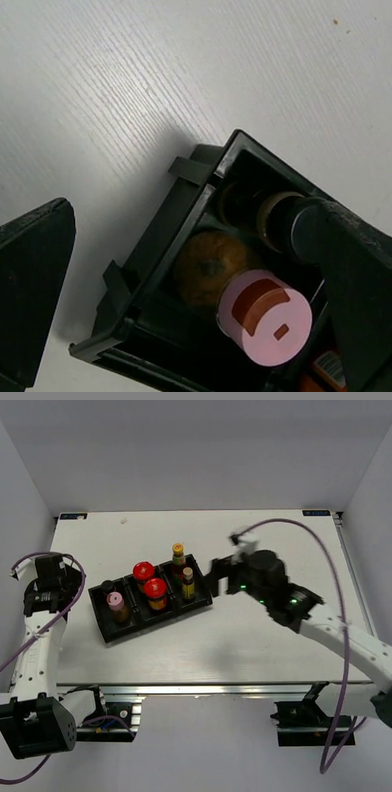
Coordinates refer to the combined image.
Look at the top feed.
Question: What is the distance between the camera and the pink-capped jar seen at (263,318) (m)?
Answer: 0.244 m

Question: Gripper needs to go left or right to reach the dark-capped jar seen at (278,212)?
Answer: Right

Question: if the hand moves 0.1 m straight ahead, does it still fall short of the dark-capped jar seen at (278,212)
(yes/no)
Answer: No

